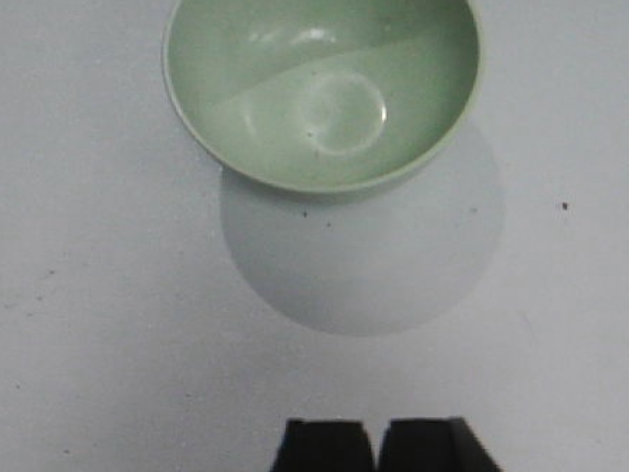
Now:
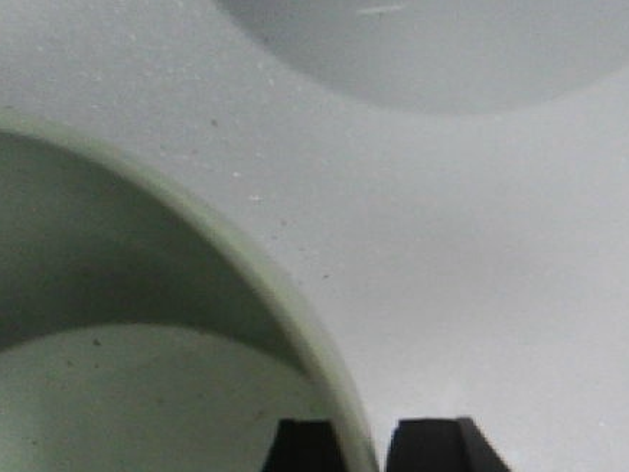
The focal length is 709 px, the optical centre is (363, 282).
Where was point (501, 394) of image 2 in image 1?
[490, 106]
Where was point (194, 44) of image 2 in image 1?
out of view
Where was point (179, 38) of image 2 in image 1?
out of view
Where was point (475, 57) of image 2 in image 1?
out of view
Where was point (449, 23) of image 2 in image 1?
out of view
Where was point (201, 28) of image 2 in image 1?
out of view
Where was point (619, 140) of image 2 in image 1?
out of view
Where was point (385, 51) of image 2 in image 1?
out of view
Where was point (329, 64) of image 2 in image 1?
out of view
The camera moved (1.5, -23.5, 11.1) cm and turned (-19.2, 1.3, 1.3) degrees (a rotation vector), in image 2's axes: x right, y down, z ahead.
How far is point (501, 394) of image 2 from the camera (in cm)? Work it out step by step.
Same point in image 1: (490, 106)
Lens distortion: small
Corrected for the turn = (490, 106) rotated by (19.2, -1.3, -1.3) degrees = (485, -183)
Parallax in y = -183 - 394 = -577 px
Pixels from centre = -183 - 282 = -465 px
Depth = (focal length · move down - pixels from centre · move ahead) / parallax = (709 · (-23.5) - (-465) · 11.1) / (-577) = (-16661.5 - (-5161.5)) / (-577) = -11500 / (-577) = 19.9 cm
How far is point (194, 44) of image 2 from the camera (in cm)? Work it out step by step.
Same point in image 1: out of view, so can't triangulate
Depth ≈ 19.2 cm
